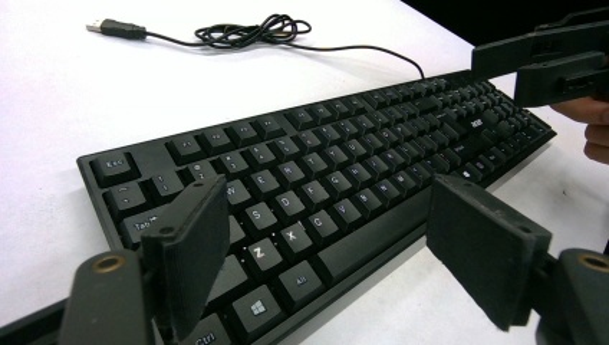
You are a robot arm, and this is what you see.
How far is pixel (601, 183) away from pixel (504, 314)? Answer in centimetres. That's roughly 37.9 centimetres.
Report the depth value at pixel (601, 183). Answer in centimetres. Pixel (601, 183) sits about 33.3 centimetres away.
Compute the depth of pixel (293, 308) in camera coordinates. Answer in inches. Maybe 5.5 inches.
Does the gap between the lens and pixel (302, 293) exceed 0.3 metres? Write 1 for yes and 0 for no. 0
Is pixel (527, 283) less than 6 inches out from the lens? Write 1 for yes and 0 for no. 1
